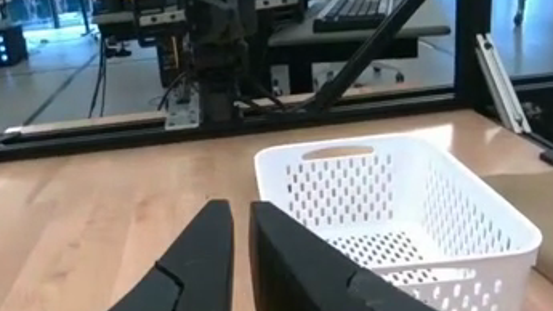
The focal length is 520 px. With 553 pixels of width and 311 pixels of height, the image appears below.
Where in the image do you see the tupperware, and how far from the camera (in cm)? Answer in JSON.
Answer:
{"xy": [403, 222], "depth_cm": 47.0}

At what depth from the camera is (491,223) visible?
35.3 centimetres

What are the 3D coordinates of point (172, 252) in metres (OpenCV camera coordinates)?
(-0.016, 0.015, 0.079)

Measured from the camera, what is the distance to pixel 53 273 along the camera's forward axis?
45.0 centimetres

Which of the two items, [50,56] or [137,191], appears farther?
[50,56]

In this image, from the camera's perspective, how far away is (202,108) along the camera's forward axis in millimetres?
762

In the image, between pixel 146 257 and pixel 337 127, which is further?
pixel 337 127

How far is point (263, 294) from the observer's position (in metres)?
0.091

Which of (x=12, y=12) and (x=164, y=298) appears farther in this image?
(x=12, y=12)

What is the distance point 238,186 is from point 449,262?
0.339 meters

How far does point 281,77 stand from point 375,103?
407mm

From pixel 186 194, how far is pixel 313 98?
284mm

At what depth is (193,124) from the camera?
29.97 inches

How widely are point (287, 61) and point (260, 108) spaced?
0.375 meters

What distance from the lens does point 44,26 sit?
175.48 inches

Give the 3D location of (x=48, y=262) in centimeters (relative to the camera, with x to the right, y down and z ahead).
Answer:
(-21.5, 10.1, 46.7)

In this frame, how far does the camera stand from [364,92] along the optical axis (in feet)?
2.810

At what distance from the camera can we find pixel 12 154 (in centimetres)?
71.9
